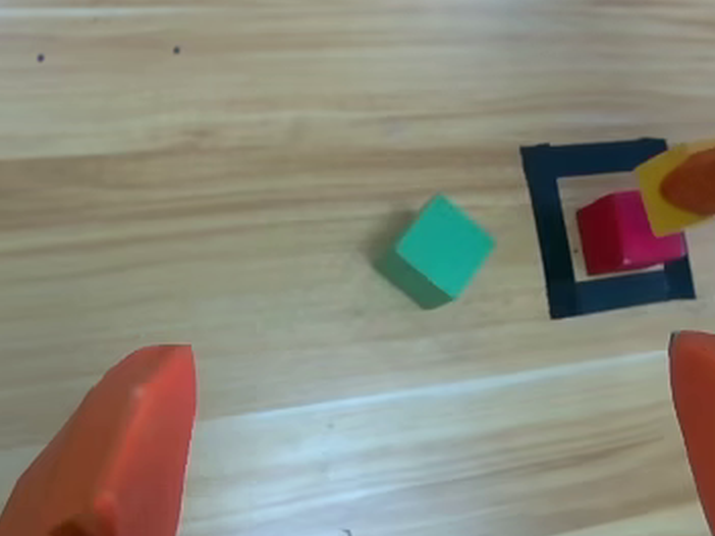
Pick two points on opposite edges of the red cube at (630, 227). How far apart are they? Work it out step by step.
True size ~ 4.1 cm
Opposite edges: (624, 193), (637, 267)
Size in the image = sqrt((637 - 624)**2 + (267 - 193)**2) = 75 px
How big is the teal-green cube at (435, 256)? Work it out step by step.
True size ~ 5.1 cm
Opposite edges: (405, 292), (469, 218)
Size in the image = sqrt((469 - 405)**2 + (292 - 218)**2) = 98 px
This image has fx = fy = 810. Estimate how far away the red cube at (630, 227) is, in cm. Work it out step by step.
Distance = focal length * true size / size in the image = 810 * 4.1 / 75 = 44.3 cm
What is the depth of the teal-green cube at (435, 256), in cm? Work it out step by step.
Distance = focal length * true size / size in the image = 810 * 5.1 / 98 = 42.2 cm
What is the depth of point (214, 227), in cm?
41.2
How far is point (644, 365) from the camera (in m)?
0.474
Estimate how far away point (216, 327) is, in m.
0.405
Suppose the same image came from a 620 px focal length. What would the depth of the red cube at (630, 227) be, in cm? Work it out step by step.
Distance = focal length * true size / size in the image = 620 * 4.1 / 75 = 33.9 cm
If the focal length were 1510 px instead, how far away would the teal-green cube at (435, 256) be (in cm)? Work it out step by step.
Distance = focal length * true size / size in the image = 1510 * 5.1 / 98 = 78.6 cm
